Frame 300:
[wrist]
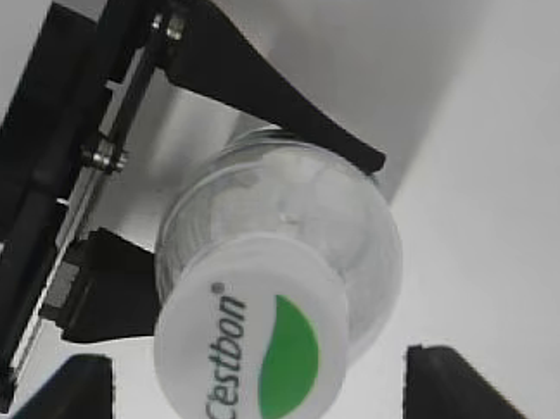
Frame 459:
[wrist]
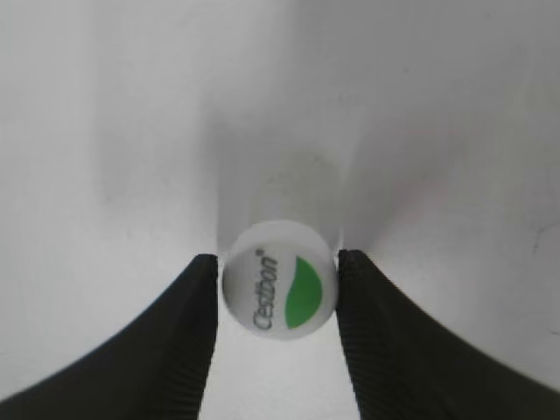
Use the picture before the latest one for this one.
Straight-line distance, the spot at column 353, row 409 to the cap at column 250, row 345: 196 mm.
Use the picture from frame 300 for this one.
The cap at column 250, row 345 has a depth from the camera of 128 mm.
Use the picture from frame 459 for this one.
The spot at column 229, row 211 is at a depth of 124 mm.
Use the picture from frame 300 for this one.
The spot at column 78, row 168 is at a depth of 212 mm.
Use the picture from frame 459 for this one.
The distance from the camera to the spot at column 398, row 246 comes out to 121 mm.
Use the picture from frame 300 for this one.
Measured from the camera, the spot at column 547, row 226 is 298 mm away.
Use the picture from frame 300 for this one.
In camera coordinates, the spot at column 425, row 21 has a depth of 289 mm.
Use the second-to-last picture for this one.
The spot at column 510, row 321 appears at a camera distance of 304 mm.
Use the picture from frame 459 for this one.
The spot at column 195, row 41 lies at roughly 109 mm from the camera.
